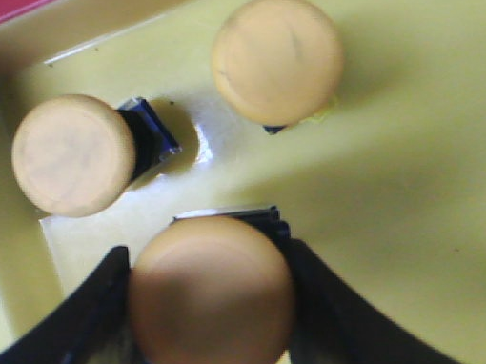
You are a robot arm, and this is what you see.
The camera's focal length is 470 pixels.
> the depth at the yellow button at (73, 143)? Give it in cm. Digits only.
14.3
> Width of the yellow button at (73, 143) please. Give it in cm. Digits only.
3.8
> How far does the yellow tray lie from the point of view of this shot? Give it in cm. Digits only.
20.5
